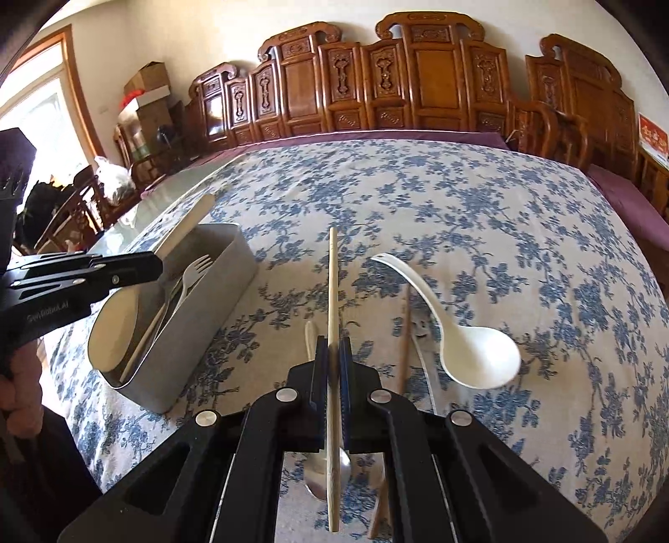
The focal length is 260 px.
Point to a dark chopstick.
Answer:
[404, 334]

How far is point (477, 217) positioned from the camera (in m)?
0.278

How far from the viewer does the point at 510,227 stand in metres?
0.257

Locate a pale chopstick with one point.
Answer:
(333, 284)

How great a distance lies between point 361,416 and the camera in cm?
7.2

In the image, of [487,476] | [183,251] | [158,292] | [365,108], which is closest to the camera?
[487,476]

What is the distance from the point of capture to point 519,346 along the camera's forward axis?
0.161m

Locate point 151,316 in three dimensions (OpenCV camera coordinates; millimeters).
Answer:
(-224, 43, 258)

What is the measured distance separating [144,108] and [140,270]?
82.34 inches

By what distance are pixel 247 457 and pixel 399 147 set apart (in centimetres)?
59.3

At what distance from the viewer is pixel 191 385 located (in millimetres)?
192

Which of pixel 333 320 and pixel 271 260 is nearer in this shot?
pixel 333 320

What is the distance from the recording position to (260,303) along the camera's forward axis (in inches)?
9.75

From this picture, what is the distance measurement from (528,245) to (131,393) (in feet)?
1.357

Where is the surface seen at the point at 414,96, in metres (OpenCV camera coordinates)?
(0.375, -0.858, 0.917)

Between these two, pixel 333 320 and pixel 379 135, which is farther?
pixel 379 135

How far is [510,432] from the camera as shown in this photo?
11.9 centimetres

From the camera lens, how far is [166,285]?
0.279 metres

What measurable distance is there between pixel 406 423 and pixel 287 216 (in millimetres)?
334
